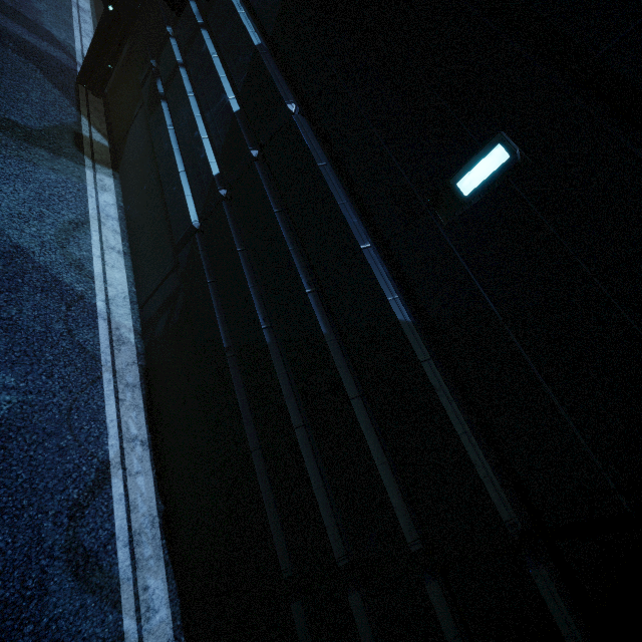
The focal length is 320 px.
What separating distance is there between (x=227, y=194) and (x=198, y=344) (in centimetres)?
284

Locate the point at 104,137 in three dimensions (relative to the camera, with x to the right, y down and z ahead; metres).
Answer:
(-6.98, -5.91, 10.36)

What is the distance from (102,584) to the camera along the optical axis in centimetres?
498

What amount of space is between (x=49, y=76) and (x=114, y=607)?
1407 cm

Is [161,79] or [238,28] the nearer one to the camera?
[238,28]

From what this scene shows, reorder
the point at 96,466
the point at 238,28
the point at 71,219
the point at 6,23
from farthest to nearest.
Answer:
the point at 6,23
the point at 71,219
the point at 238,28
the point at 96,466

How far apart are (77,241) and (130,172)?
287cm

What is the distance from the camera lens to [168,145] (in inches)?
294

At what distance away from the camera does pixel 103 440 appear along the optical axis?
5984 mm

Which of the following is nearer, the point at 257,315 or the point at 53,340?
the point at 257,315

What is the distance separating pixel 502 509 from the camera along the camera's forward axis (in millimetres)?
2695

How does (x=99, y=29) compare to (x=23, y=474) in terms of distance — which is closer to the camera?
(x=23, y=474)

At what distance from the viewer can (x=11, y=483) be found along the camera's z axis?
4.84 metres

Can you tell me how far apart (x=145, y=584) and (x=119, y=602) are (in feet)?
1.33

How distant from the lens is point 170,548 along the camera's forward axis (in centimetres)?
586

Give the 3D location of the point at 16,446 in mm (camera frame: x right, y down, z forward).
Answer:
(-4827, 1996, 5090)

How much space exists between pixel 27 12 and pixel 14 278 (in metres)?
11.3

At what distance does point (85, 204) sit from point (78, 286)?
277 cm

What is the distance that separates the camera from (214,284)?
5.77m

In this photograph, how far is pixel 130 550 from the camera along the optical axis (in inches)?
214

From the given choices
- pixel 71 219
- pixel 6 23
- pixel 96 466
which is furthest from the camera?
pixel 6 23

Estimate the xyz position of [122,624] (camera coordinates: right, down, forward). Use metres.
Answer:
(-3.03, 4.65, 4.91)

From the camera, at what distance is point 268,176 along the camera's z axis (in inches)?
206
